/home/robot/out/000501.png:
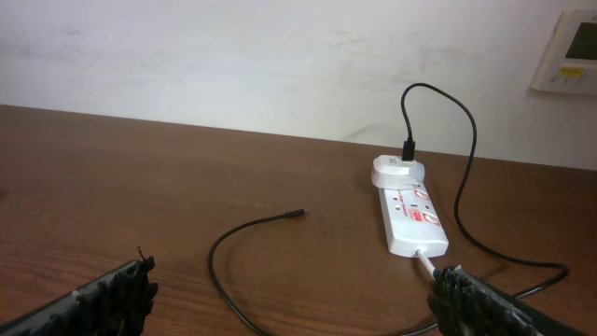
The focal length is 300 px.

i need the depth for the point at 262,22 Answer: 538 mm.
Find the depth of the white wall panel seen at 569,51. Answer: 480 mm.
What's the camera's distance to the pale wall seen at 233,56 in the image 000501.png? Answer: 572 mm.
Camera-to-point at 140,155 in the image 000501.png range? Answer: 525 mm.
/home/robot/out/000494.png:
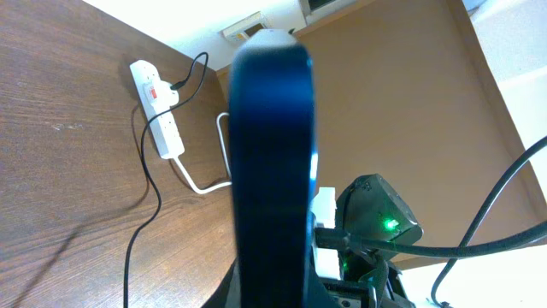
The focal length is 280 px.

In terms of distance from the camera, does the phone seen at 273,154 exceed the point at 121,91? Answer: No.
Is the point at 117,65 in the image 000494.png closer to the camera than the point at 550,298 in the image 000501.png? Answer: No.
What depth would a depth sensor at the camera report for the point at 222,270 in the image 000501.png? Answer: 313 mm.
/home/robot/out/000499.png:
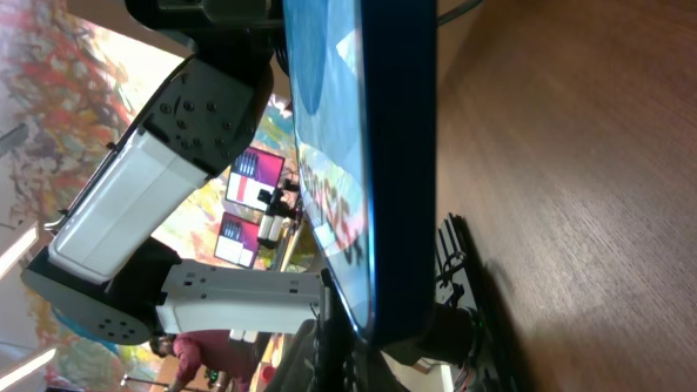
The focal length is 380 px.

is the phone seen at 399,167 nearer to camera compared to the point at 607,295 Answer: Yes.
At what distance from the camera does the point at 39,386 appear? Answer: 3253 mm.
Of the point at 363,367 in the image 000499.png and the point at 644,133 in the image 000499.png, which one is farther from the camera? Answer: The point at 644,133 in the image 000499.png.
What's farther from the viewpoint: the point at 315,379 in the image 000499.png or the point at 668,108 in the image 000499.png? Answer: The point at 668,108 in the image 000499.png.
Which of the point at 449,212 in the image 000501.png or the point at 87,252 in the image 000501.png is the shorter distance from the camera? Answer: The point at 87,252 in the image 000501.png.
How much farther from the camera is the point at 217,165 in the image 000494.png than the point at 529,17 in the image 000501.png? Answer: 294 mm.
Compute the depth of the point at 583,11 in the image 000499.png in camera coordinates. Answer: 458 mm.
